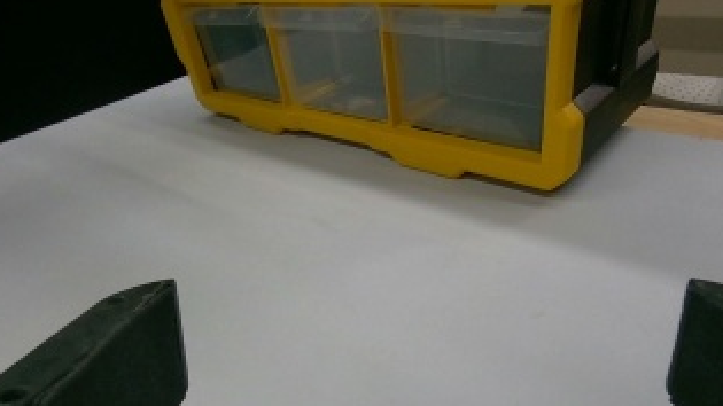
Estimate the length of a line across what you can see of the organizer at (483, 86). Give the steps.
Physical size ≈ 40.7 cm
Edge pixels: (196, 89), (650, 89)
Size in pixels = 650 - 196 = 454 px
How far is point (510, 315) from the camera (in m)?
0.228
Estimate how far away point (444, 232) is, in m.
0.288
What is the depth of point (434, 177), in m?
0.343
